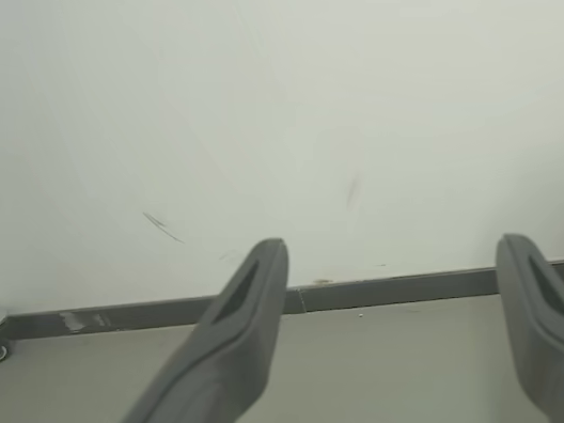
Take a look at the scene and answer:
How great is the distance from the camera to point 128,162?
73.7 centimetres

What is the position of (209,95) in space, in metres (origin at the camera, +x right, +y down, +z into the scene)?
(-0.079, -0.134, 0.666)

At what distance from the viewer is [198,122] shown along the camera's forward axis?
0.687m

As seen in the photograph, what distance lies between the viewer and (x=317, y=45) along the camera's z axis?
609mm

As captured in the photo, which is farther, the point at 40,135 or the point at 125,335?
the point at 125,335

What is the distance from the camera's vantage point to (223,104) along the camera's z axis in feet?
2.192

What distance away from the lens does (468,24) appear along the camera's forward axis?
561 millimetres

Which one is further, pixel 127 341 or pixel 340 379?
pixel 127 341

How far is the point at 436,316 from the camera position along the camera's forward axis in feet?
2.421

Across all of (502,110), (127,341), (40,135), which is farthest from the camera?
(127,341)

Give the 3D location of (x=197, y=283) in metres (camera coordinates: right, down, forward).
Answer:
(-0.124, 0.110, 0.824)

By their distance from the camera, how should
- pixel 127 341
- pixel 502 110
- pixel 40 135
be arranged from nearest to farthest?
pixel 502 110 → pixel 40 135 → pixel 127 341

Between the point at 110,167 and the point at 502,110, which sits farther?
the point at 110,167

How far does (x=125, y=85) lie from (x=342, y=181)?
0.914ft

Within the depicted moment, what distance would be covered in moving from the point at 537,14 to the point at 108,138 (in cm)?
52.4

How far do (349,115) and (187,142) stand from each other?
0.208 metres

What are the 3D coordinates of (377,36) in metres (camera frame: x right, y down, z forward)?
(0.106, -0.188, 0.589)

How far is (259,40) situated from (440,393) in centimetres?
46.8

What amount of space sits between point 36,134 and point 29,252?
7.93 inches

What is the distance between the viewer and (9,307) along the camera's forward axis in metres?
0.916

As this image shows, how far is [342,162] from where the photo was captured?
2.216 feet

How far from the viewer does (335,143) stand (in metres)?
0.663

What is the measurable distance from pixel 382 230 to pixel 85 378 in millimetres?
494
